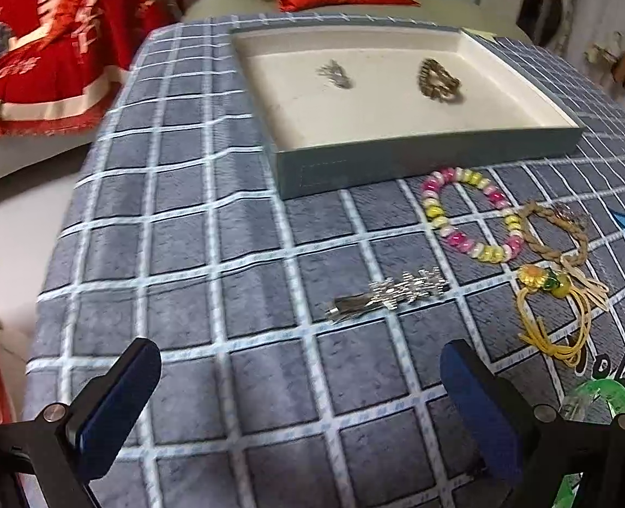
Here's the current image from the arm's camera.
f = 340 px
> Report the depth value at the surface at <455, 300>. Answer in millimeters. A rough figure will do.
158mm
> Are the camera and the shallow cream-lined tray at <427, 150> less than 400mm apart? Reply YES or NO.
YES
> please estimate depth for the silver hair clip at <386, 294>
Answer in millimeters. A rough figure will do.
158mm
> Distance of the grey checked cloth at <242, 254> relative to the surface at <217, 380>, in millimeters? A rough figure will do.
65mm
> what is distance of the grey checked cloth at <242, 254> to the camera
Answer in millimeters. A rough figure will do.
169mm
